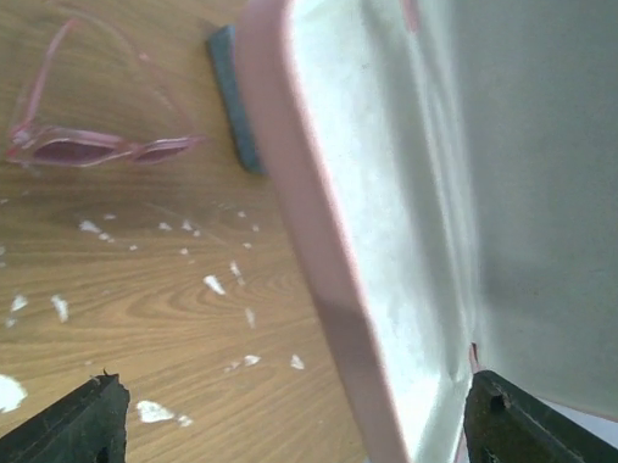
Operator: Please identify which of the point at [541, 436] and the point at [177, 291] is nearest the camera.
Robot: point at [541, 436]
Operator: In this photo, does the point at [24, 441] lie less than 34 millimeters from the point the shot was taken from? Yes or no?
Robot: No
Operator: Estimate the camera's range to the point at [224, 132]. Report lengths in millimetres.
Robot: 483
Operator: I'd like the distance from the camera to the point at [510, 459]. Report lengths in millimetres.
Robot: 82
